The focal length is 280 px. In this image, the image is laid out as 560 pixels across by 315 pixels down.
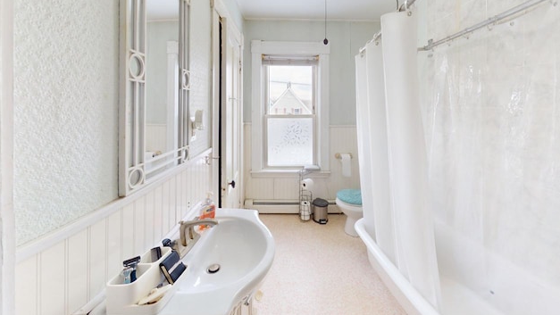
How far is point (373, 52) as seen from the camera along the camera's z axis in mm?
1700

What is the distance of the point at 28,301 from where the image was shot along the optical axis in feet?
1.76

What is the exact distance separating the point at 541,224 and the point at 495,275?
1.30ft

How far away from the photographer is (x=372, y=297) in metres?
1.97

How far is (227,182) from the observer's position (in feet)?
7.99

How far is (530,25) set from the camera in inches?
51.9

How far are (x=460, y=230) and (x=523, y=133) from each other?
2.35ft

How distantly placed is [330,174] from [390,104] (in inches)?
93.4

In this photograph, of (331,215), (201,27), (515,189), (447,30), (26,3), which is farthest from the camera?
(331,215)

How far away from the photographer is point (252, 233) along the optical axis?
1294mm

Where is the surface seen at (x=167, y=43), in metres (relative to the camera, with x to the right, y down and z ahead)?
(-0.47, -0.48, 1.19)

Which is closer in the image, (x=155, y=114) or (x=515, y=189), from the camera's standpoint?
(x=155, y=114)

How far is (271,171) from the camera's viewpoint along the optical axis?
3626mm

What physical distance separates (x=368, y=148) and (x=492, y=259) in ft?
3.01

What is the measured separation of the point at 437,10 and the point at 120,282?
248 cm

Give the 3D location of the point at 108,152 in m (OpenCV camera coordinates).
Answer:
(-0.48, -0.02, 0.80)

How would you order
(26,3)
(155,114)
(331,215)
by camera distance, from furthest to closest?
(331,215), (155,114), (26,3)

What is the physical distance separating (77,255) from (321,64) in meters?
3.31

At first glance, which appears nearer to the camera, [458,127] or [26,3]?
[26,3]

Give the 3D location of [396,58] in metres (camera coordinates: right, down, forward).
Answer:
(0.53, -0.45, 1.29)

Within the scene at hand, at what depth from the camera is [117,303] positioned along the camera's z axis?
679 mm

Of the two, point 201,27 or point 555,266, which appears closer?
point 555,266

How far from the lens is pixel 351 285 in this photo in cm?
212
